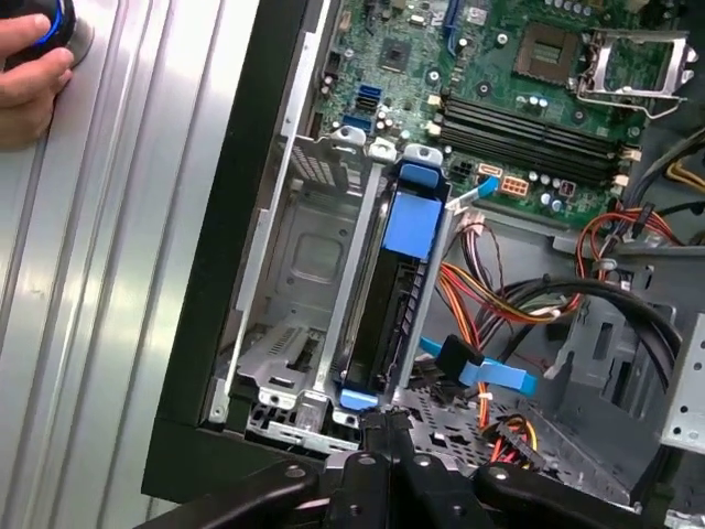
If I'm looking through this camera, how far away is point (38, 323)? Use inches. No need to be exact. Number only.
14
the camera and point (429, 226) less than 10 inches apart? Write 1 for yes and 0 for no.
1
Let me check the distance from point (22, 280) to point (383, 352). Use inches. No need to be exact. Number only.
13
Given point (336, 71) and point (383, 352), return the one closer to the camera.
point (383, 352)
